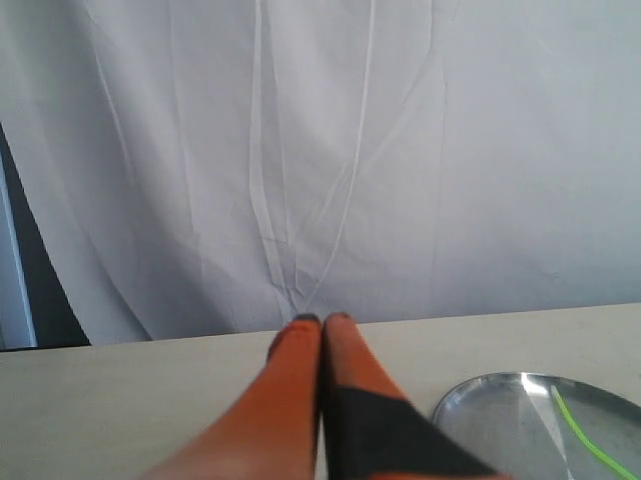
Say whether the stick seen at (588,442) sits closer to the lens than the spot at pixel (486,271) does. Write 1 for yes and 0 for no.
1
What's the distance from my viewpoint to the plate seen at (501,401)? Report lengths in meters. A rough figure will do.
0.52
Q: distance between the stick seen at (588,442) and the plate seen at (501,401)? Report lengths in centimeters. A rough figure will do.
8
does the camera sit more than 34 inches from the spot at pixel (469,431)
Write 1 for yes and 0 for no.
0
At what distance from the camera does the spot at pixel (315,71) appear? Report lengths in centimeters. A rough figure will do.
68
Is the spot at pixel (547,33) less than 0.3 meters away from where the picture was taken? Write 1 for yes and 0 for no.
0
